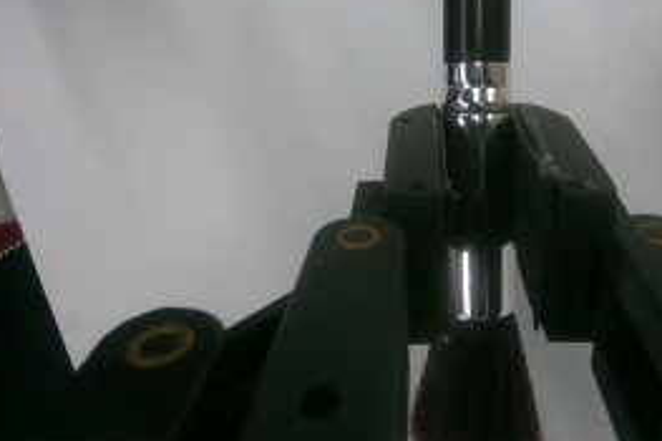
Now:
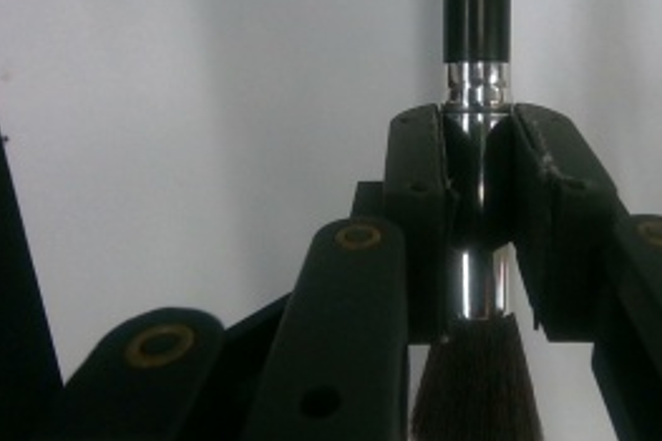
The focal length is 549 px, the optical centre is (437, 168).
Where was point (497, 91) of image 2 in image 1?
moved
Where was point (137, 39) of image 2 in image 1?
[163, 256]
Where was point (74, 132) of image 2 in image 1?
hidden
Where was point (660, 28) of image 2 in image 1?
[596, 94]
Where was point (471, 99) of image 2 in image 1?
moved
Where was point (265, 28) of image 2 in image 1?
[260, 213]
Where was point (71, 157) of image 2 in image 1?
hidden
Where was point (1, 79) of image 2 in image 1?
[69, 324]
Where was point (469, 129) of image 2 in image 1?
on the gripper
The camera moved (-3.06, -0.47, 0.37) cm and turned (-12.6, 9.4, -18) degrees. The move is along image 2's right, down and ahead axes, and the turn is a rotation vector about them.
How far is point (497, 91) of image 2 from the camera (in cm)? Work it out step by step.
Same point in image 1: it moved, so can't triangulate
Depth by eye ≈ 8.7 cm
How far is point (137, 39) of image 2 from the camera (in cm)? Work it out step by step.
Same point in image 1: (163, 256)
Lens distortion: small
Without the rotation = (163, 256) rotated by (12.6, -9.4, 18) degrees = (42, 25)
Parallax in x = 42 - 137 = -95 px
Pixels from centre = 42 - 437 = -395 px
Depth = (focal length × move right - pixels from centre × move ahead) / parallax = (549 × (-3.06) - (-395) × 0.37) / (-95) = (-1679.94 - (-146.15)) / (-95) = -1533.79 / (-95) = 16.1 cm
